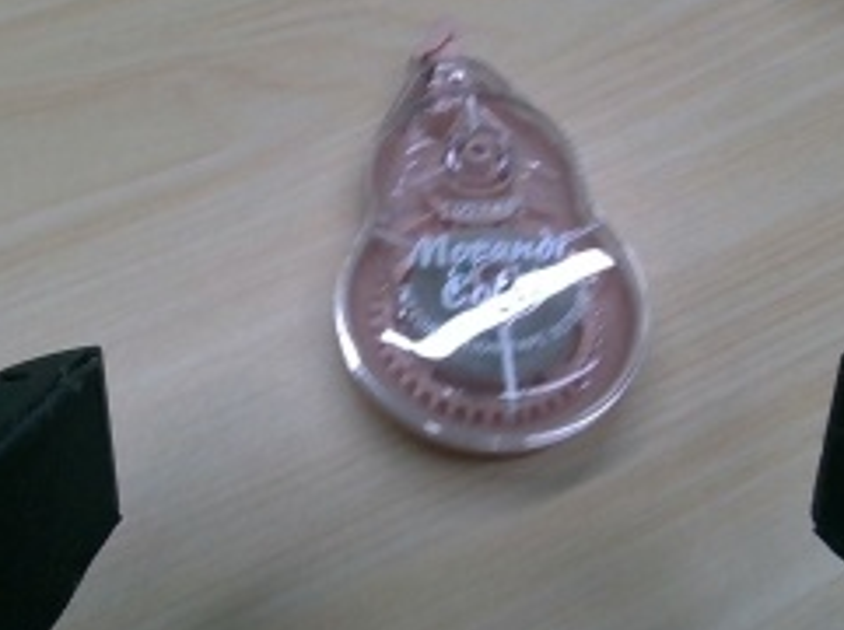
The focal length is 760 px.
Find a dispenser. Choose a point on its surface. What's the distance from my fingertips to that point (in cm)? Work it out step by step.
Where the fingertips would meet: pixel (460, 390), depth ≈ 11.4 cm
Dispenser: pixel (488, 281), depth ≈ 12.5 cm
Forward = object depth - fingertip depth = 12.5 - 11.4 = 1.1 cm
Right of the fingertips ≈ 0.6 cm
Down from the fingertips ≈ -1.7 cm
Distance = sqrt(forward^2 + right^2 + down^2) = sqrt(1.1^2 + 0.6^2 + (-1.7)^2) = 2.1 cm
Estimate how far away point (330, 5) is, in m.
0.182
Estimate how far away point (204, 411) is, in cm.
13.1
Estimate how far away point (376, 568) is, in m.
0.119
